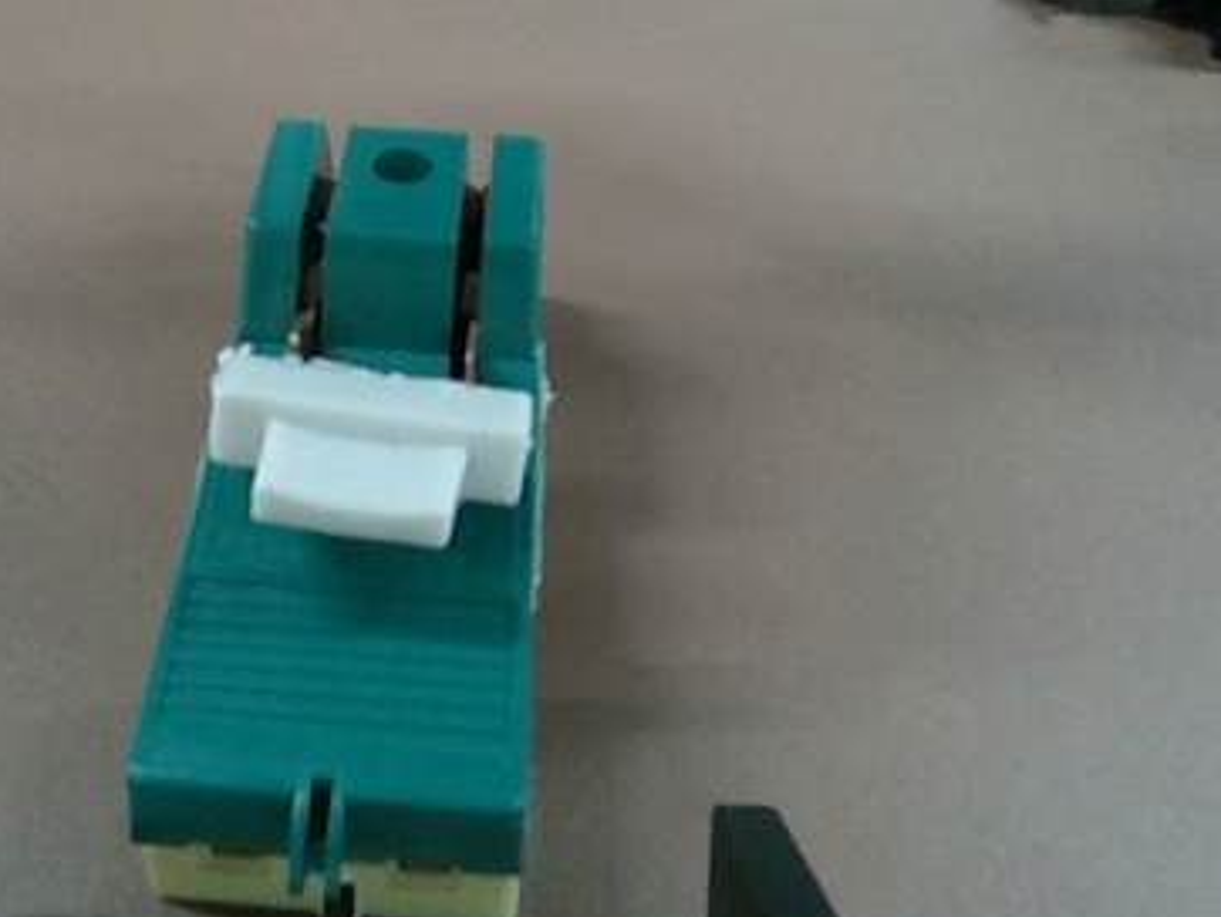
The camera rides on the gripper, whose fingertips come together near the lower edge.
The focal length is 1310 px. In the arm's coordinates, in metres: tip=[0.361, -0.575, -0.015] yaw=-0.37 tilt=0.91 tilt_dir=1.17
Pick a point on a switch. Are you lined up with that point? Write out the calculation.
Switch: at (349, 615)
Where the gripper would land if it went straight down: (339, 882)
Offset right in the picture: about 0.001 m
Offset up in the picture: about 0.016 m
Picture right, in the arm's axes = (cos(yaw), sin(yaw)) = (cos(-0.37), sin(-0.37)) = (0.932, -0.362)
Picture up, in the arm's axes = (-sin(yaw), cos(yaw)) = (0.362, 0.932)
Move = offset right * picture right + offset up * picture up = 0.001 * (0.932, -0.362) + 0.016 * (0.362, 0.932) = (0.007, 0.015) m
New position = tip + move = (0.361, -0.575) + (0.007, 0.015) = (0.368, -0.560) m
Length of the move = sqrt(0.007^2 + 0.015^2) = 0.017 m
Lined up (within 0.02 m)? 0.017 < 0.02, so yes
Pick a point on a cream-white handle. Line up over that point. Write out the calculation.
Cream-white handle: at (362, 446)
Where the gripper would land if it went straight down: (339, 882)
Offset right in the picture: about 0.003 m
Offset up in the picture: about 0.028 m
Picture right, in the arm's axes = (cos(yaw), sin(yaw)) = (cos(-0.37), sin(-0.37)) = (0.932, -0.362)
Picture up, in the arm's axes = (-sin(yaw), cos(yaw)) = (0.362, 0.932)
Move = offset right * picture right + offset up * picture up = 0.003 * (0.932, -0.362) + 0.028 * (0.362, 0.932) = (0.013, 0.025) m
New position = tip + move = (0.361, -0.575) + (0.013, 0.025) = (0.374, -0.550) m
Length of the move = sqrt(0.013^2 + 0.025^2) = 0.028 m
Lined up to begin with (within 0.02 m)? 0.028 >= 0.02, so no
